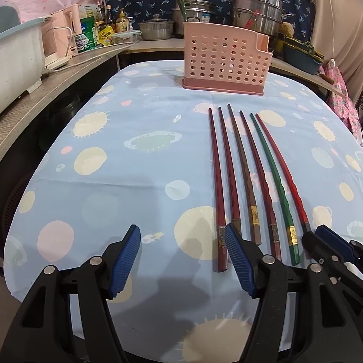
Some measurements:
**Give the depth of the pink perforated utensil holder located at (x=226, y=64) relative to the camera.**
around 27.0 cm

**Can you tell how far the blue spotted tablecloth located at (x=125, y=195) is from the camera?**
around 16.8 cm

**Relative to the spot at (x=72, y=136), how far back does the spot at (x=196, y=68) sit?**
around 5.7 cm

**What's the camera depth reading for the spot at (x=94, y=144)?**
around 21.3 cm

